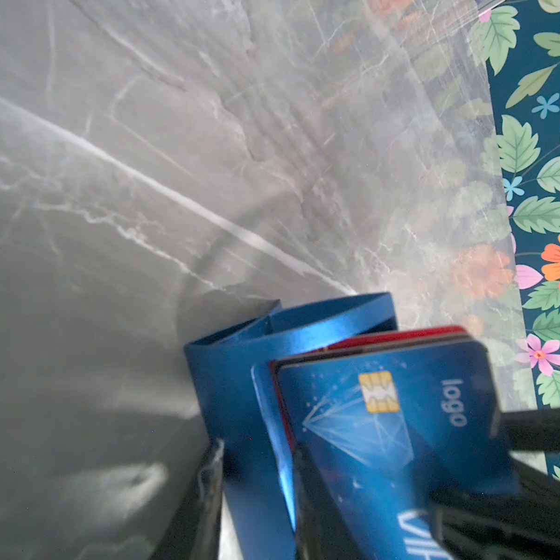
In the plane perpendicular to the gripper's axis, the tool must move to align with the credit cards by 3 cm to the right and 3 cm up.
